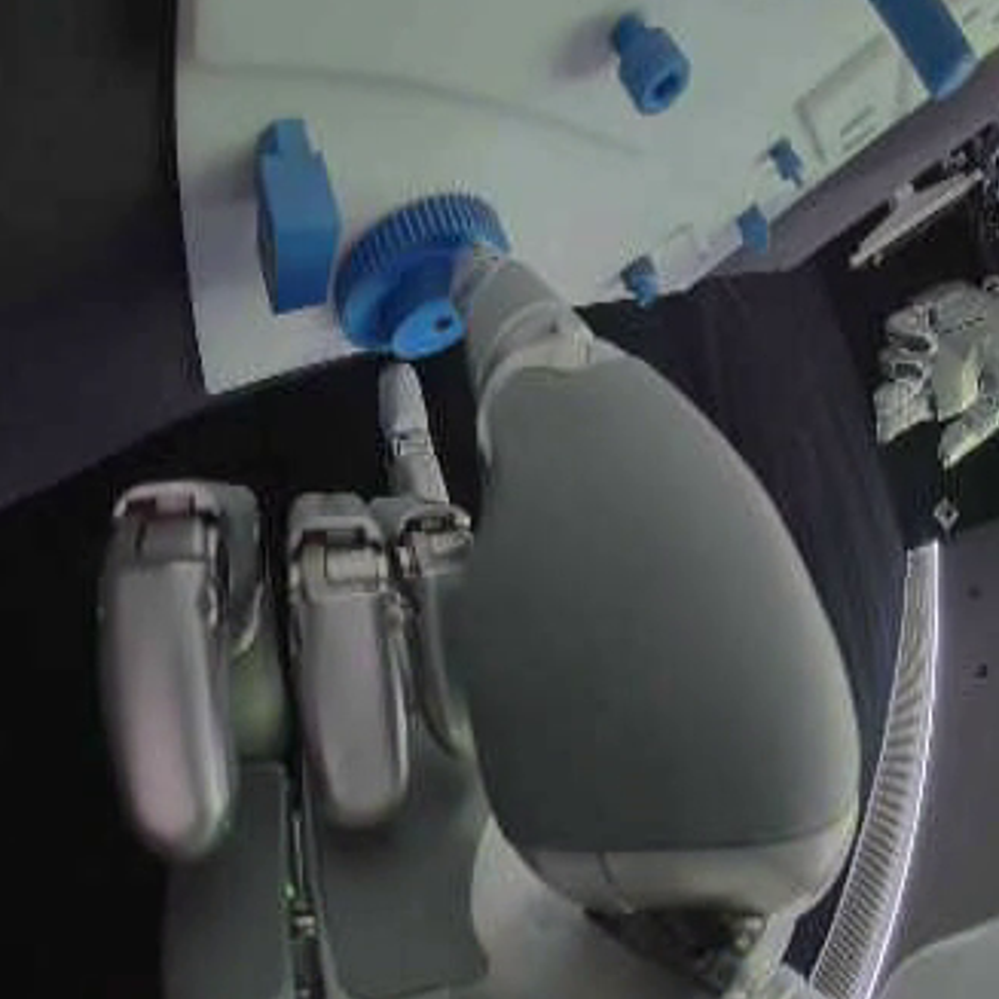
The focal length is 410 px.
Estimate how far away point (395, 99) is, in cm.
7.6
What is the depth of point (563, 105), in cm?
10.1
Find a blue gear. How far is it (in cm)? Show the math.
Location: (392, 288)
Edge pixels: (374, 350), (458, 193)
Size in the image = sqrt((458 - 374)^2 + (350 - 193)^2) = 178 px
Real size: about 5.2 cm
Depth = focal length * real size / size in the image = 410 * 5.2 / 178 = 12.0 cm
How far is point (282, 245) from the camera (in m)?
0.06
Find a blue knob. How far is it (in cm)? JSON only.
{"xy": [652, 65], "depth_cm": 6.5}
